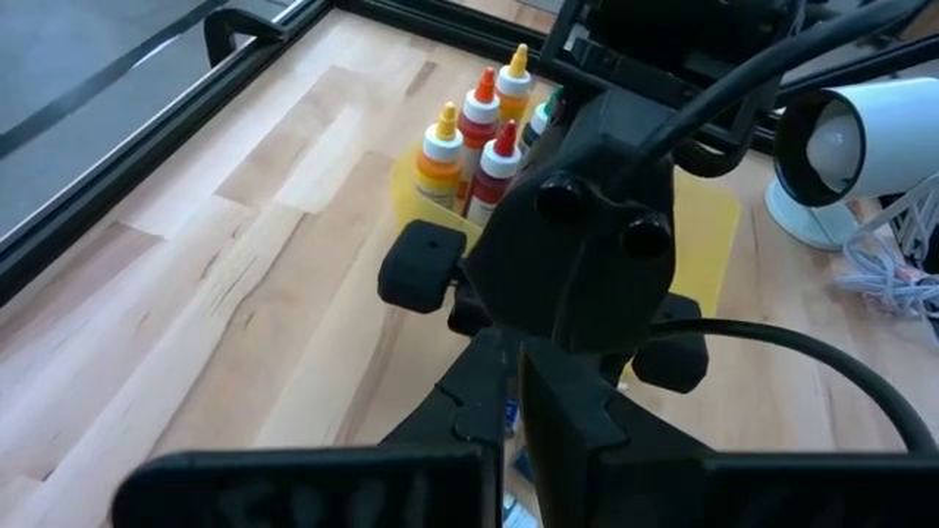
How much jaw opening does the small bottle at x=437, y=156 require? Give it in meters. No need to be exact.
0.03 metres.
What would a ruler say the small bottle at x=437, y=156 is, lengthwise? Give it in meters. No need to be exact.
0.07 metres.
